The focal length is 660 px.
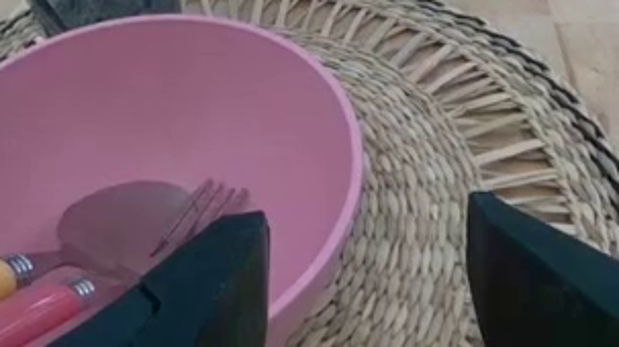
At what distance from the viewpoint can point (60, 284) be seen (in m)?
0.19

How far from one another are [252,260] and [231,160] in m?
0.18

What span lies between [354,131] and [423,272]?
0.08 meters

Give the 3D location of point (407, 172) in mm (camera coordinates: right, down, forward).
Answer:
(42, -1, 290)

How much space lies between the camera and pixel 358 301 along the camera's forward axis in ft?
0.82

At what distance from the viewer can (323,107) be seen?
0.733 feet

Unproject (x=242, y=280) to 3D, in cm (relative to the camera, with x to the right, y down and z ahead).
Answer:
(-0.8, 1.3, 8.4)

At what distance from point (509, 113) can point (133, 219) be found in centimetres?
17.8

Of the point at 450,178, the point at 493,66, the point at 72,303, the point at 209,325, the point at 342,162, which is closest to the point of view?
the point at 209,325

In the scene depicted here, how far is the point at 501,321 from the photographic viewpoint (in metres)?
0.09

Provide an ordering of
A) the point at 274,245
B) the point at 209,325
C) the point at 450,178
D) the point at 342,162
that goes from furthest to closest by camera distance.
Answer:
the point at 450,178, the point at 274,245, the point at 342,162, the point at 209,325

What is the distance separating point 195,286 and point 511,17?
0.34m

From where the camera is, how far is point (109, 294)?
7.94 inches

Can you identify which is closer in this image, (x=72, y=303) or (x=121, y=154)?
(x=72, y=303)

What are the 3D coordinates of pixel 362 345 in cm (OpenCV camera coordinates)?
(1.8, 6.0, 23.8)

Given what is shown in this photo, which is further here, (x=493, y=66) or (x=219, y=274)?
(x=493, y=66)

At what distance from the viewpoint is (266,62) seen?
0.792 feet

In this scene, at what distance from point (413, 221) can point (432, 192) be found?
0.057 feet

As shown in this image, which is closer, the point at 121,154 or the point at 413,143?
the point at 121,154

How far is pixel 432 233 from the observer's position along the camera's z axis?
26.8cm

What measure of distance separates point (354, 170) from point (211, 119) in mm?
91

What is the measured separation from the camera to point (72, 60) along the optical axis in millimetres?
249

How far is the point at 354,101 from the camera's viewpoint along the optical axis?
0.32 m
